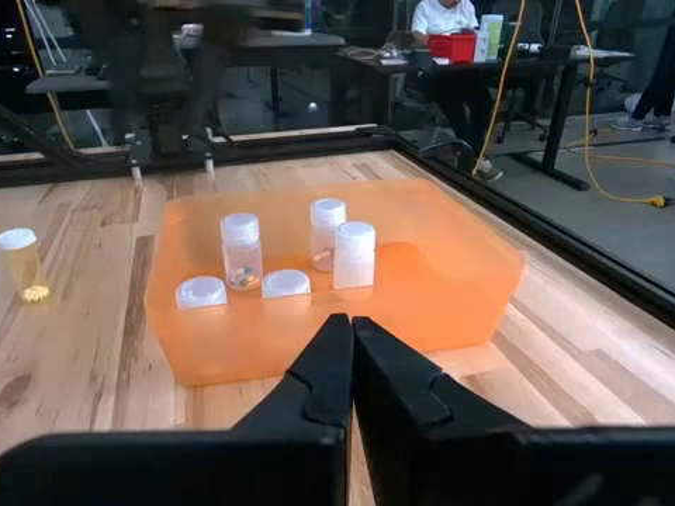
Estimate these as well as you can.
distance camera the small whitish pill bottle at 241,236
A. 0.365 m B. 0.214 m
A
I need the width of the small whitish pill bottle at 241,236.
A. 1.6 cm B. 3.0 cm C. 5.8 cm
B
